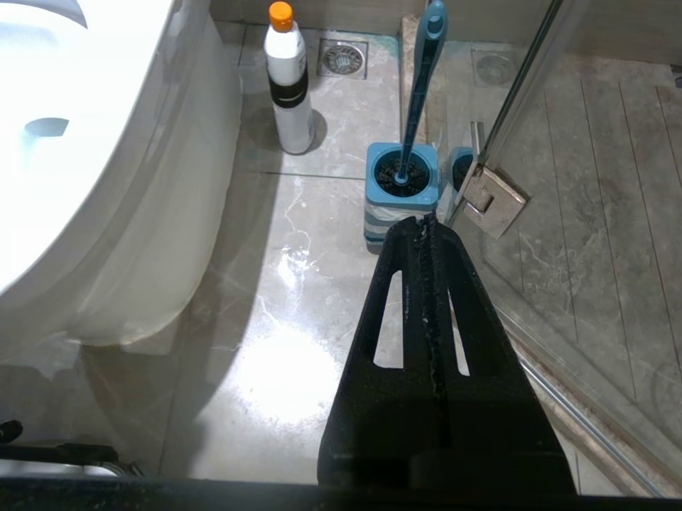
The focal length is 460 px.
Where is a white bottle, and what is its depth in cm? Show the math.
Location: (283, 43)
Edges: (270, 80), (308, 74)
Span in the image = √((308 - 270)² + (80 - 74)²) = 38 px
True span ≈ 5.7 cm
Depth = focal length · true span / span in the image = 460 · 5.7 / 38 = 69.0 cm
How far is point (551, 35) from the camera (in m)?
0.317
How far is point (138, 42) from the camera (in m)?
0.409
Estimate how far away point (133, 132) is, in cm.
38.2
